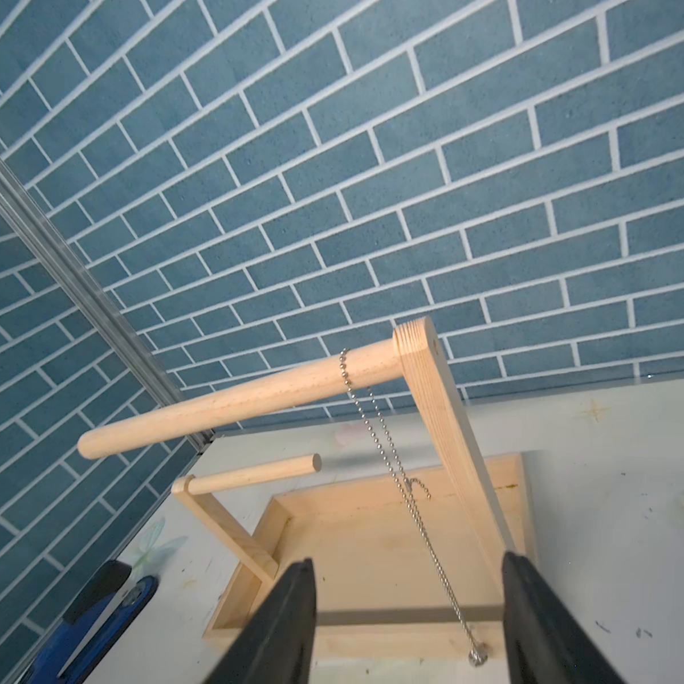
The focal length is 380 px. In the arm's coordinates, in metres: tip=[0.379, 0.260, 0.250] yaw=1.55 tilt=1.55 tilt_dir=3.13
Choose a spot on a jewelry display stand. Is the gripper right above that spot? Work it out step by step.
Jewelry display stand: pixel (453, 426)
Spot straight below the gripper: below the picture
Gap right in the picture ≈ 0.014 m
Gap up in the picture ≈ 0.090 m
Picture right, in the arm's axes = (cos(yaw), sin(yaw)) = (cos(1.55), sin(1.55)) = (0.021, 1.000)
Picture up, in the arm's axes = (-sin(yaw), cos(yaw)) = (-1.000, 0.021)
Move = gap right * picture right + gap up * picture up = 0.014 * (0.021, 1.000) + 0.090 * (-1.000, 0.021) = (-0.090, 0.016) m
New position = tip + move = (0.379, 0.260) + (-0.090, 0.016) = (0.289, 0.276) m
Length of the move = sqrt((-0.090)^2 + 0.016^2) = 0.091 m
Lined up (within 0.02 m)? 0.091 >= 0.02, so no
